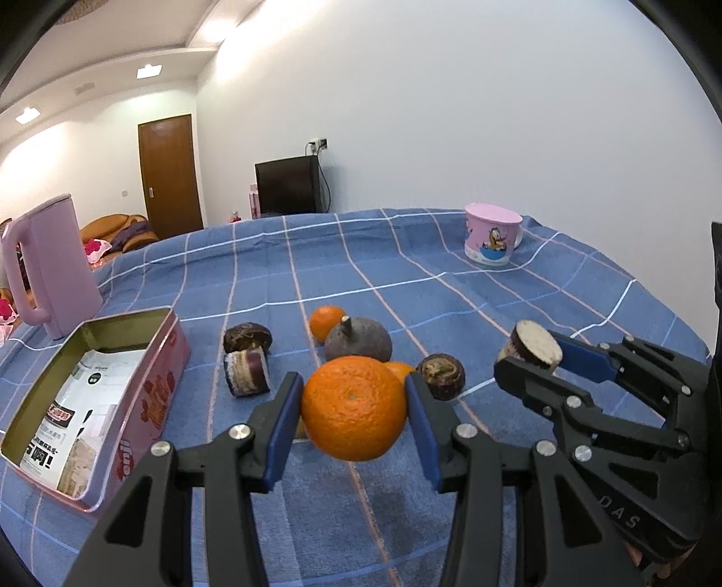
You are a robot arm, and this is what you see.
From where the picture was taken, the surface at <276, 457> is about 7.2 centimeters away.
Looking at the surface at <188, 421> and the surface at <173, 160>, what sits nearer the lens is the surface at <188, 421>.
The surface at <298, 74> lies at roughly 138.7 centimeters from the camera.
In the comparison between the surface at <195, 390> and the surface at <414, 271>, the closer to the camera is the surface at <195, 390>.
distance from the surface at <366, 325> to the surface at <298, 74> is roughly 207.2 centimeters
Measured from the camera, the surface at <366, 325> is 19.3 centimeters away.
